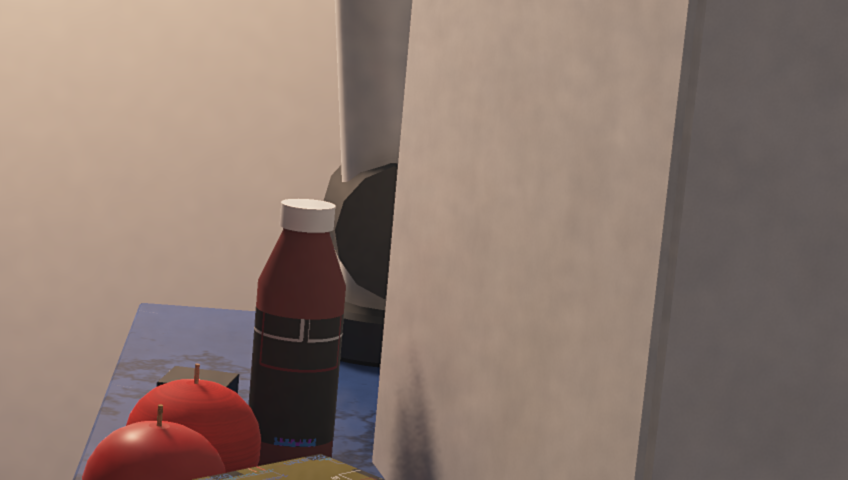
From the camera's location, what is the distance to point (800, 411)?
0.766m

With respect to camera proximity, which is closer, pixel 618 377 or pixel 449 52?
pixel 618 377

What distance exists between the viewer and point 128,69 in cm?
325.5

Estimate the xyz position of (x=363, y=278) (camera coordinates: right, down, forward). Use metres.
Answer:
(-0.041, 0.026, 1.355)

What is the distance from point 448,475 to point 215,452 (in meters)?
0.119

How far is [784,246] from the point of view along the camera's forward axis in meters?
0.749

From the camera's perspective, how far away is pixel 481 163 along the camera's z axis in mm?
968

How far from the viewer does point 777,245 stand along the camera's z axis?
749 millimetres

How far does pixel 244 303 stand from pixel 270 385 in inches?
88.03

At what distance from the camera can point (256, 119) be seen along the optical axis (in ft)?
10.764

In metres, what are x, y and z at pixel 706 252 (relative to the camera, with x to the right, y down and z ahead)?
(0.104, 0.005, 0.742)

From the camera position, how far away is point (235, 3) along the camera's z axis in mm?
3243

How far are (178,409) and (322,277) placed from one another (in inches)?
5.08

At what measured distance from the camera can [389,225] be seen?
1.350 m

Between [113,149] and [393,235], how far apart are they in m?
2.212

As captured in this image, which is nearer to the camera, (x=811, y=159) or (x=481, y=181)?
(x=811, y=159)

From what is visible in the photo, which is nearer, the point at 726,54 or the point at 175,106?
the point at 726,54
